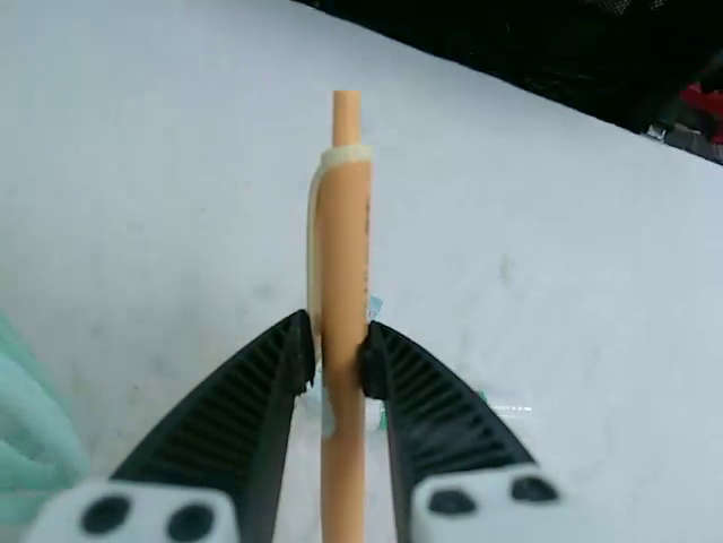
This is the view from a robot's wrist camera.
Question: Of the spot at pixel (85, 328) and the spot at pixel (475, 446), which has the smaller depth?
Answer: The spot at pixel (475, 446)

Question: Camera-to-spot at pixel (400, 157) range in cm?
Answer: 38.2 cm

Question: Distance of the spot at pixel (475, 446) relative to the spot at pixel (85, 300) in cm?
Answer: 24.9 cm

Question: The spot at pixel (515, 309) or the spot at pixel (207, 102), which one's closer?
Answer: The spot at pixel (515, 309)

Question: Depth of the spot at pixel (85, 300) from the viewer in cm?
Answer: 27.0 cm

